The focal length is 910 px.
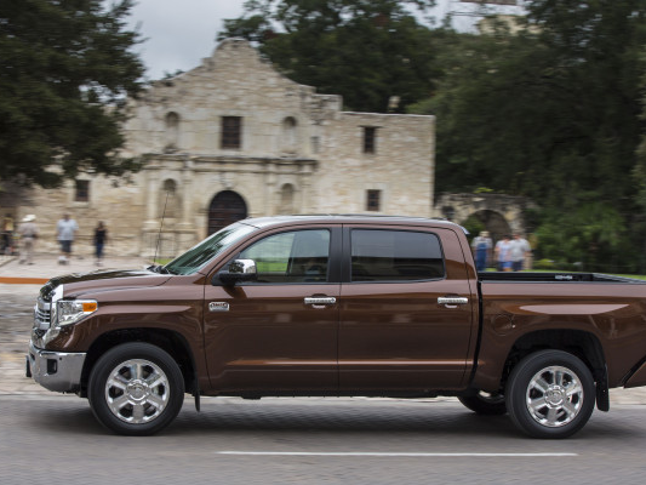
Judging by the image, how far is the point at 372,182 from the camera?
45.9 meters

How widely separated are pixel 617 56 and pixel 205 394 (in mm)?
38612

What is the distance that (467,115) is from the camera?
44468mm

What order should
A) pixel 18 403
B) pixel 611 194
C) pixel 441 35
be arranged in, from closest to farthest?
1. pixel 18 403
2. pixel 611 194
3. pixel 441 35

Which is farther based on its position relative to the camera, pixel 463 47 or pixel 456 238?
pixel 463 47

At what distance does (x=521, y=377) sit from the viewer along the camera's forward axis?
8.08 m

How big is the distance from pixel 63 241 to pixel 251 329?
86.0 feet

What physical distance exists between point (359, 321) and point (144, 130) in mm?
37346

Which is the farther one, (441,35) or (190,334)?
(441,35)

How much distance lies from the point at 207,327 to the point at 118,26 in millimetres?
11345

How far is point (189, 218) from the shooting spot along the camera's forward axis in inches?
1744

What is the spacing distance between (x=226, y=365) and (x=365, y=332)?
1.21 m

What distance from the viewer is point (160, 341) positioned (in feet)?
25.5

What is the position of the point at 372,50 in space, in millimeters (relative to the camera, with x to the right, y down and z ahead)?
(3043, -11774, 55873)

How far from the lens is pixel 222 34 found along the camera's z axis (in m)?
60.1

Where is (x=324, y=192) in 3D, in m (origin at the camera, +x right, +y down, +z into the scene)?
(0.06, -2.51, 45.39)

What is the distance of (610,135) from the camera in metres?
43.9

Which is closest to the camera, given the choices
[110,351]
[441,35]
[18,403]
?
[110,351]

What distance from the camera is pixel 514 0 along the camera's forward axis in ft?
146

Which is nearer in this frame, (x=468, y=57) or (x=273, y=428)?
(x=273, y=428)

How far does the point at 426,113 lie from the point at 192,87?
1339 cm

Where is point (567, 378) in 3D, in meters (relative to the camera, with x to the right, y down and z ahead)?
(2.19, 1.22, 8.19)

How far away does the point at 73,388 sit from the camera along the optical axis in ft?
24.4
